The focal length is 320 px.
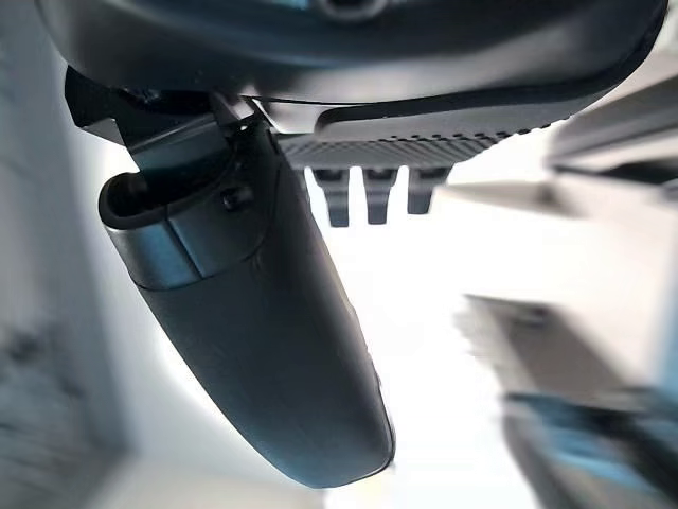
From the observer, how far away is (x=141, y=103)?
0.184ft

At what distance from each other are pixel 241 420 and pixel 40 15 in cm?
9.0

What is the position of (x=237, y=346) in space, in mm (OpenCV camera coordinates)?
(-23, 19, 73)

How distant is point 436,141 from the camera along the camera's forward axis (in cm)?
7.7

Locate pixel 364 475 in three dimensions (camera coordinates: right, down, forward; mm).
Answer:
(9, 68, 102)

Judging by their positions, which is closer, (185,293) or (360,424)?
(185,293)

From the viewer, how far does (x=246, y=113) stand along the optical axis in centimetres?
5.9

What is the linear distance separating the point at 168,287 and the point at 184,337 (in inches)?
0.53

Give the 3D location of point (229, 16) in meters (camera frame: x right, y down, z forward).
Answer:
(-0.015, -0.034, 0.044)

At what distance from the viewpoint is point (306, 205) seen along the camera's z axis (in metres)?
0.076

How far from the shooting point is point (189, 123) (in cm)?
5.6

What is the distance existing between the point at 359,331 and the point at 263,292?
0.116ft

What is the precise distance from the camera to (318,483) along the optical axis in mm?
101

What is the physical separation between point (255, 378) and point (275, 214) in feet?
0.134

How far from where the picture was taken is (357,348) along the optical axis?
0.290ft

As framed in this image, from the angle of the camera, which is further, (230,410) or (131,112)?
(230,410)

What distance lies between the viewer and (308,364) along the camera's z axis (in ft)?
0.260

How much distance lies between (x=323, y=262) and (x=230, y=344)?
29 mm

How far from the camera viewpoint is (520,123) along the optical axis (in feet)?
0.215

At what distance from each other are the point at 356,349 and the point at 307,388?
1.6 cm
